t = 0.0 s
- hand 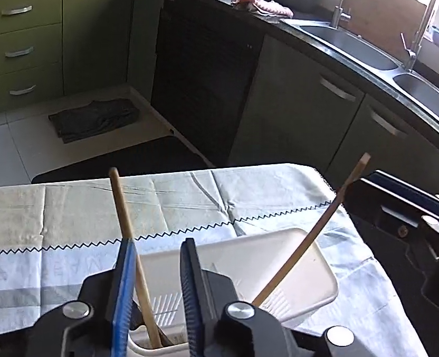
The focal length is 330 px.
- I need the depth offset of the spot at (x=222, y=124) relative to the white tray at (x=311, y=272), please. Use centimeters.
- 113 centimeters
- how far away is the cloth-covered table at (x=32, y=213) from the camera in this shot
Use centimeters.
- 36 centimeters
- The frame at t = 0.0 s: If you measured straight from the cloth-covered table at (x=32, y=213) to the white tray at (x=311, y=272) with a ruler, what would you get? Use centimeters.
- 33 centimeters
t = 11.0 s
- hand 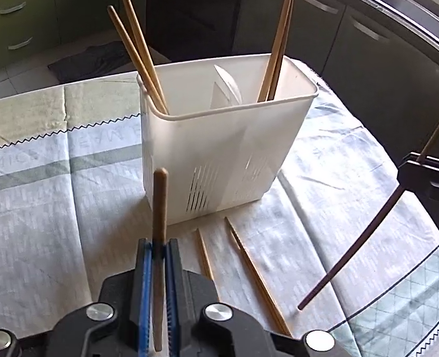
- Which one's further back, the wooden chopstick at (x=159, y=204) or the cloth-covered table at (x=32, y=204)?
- The cloth-covered table
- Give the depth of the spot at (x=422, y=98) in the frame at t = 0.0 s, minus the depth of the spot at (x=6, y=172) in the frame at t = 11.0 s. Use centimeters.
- 68 centimeters
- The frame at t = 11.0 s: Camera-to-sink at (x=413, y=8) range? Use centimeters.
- 97 centimeters
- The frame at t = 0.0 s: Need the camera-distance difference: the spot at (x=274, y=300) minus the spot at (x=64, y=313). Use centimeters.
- 12 centimeters
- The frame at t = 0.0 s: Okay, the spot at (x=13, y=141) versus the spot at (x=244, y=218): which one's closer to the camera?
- The spot at (x=244, y=218)
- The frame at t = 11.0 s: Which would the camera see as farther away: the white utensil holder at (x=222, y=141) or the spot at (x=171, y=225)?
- The spot at (x=171, y=225)
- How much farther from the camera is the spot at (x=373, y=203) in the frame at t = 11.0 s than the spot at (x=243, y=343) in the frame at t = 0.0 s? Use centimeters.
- 34 centimeters
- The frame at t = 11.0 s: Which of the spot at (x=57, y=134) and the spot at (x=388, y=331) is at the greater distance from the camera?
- The spot at (x=57, y=134)
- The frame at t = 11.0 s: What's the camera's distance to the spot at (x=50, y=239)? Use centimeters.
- 30 centimeters
